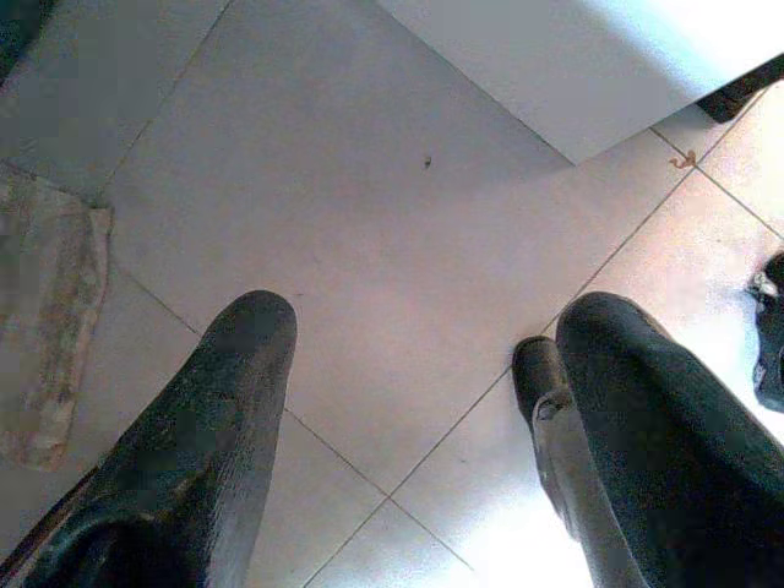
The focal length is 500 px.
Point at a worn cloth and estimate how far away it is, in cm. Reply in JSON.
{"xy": [50, 319], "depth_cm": 68.3}
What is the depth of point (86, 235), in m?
0.666
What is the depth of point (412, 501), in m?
0.652
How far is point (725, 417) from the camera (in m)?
0.063
